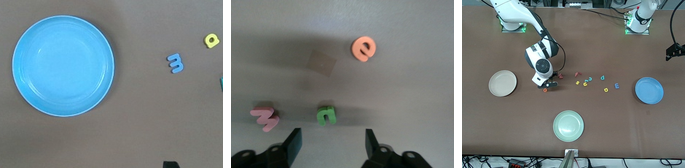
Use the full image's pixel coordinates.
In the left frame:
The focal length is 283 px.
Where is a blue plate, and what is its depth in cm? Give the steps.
Pixel: (63, 65)
Edge pixels: (11, 66), (114, 66)
Span in the image = 114 - 11 = 103 px
Physical span: about 20.0 cm
Depth = focal length * physical span / span in the image = 283 * 20.0 / 103 = 55.0 cm
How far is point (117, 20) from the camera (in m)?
0.564
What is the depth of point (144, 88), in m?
0.579
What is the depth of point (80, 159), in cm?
59.5
